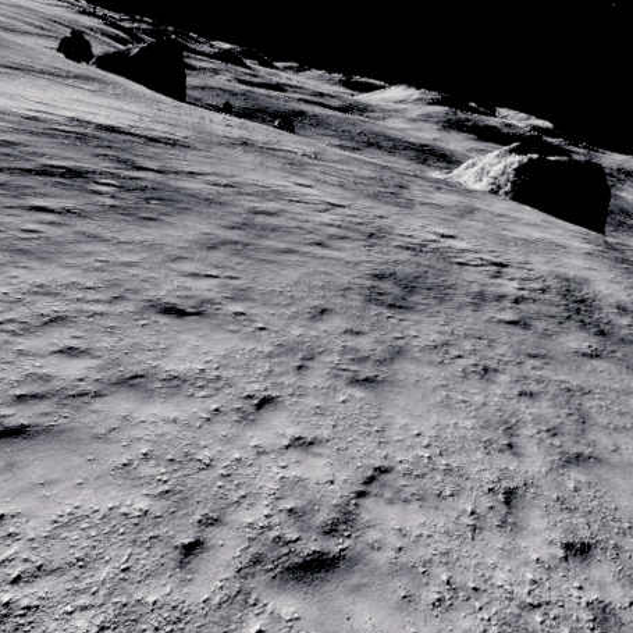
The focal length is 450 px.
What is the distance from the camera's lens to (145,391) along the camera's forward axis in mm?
7107

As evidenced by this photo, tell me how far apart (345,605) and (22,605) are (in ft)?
10.2

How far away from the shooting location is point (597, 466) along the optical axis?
8.31m

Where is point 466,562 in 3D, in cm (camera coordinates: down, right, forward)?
(311, 191, 582)

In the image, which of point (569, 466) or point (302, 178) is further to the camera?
point (302, 178)

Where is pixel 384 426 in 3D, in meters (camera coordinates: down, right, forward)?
(1.88, 1.19, 7.82)

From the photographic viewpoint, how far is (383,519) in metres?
6.09

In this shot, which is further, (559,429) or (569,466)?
(559,429)

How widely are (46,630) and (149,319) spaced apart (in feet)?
18.3

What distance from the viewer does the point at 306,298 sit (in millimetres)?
11588

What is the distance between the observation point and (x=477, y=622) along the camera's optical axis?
5178 mm

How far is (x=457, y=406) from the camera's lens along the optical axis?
8.90 m

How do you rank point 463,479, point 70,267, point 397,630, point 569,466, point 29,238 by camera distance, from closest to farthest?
point 397,630
point 463,479
point 569,466
point 70,267
point 29,238

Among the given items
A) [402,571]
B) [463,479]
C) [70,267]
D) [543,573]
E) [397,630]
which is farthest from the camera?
[70,267]

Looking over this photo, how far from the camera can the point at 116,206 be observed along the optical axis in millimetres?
13797

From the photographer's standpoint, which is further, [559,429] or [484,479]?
[559,429]

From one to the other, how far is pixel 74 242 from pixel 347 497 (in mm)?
9064

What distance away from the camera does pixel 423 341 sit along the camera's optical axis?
11.1 metres

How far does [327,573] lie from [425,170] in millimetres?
78449

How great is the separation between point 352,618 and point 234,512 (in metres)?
1.76

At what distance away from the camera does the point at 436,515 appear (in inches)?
251

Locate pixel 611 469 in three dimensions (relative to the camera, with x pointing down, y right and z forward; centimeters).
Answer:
(280, 545, 834)

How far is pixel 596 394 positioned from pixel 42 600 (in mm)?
11442
